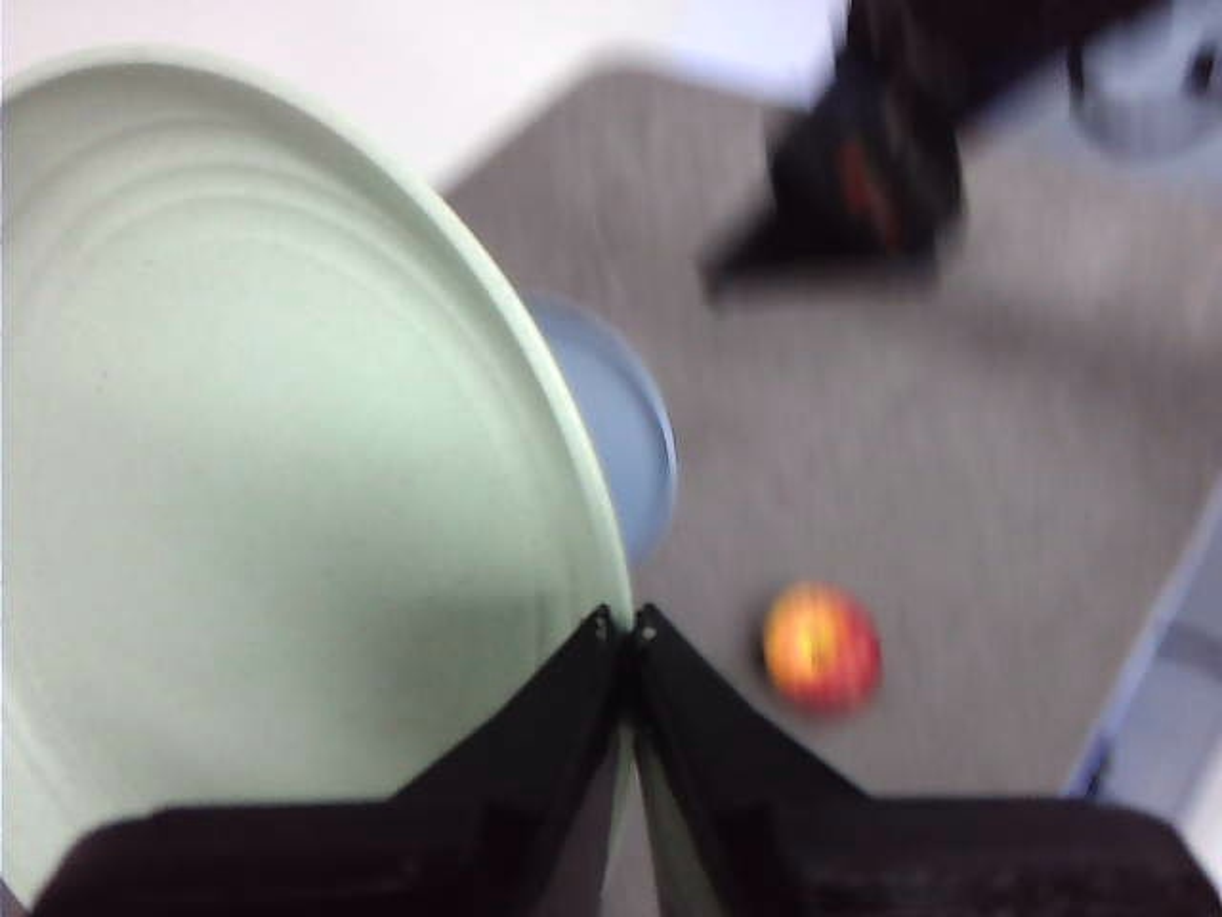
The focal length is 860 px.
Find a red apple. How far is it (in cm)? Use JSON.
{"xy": [821, 648], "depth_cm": 52.8}
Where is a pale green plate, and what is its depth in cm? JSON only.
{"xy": [251, 518], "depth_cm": 16.7}
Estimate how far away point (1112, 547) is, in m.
0.588
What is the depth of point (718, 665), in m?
0.591
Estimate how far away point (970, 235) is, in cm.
78.3
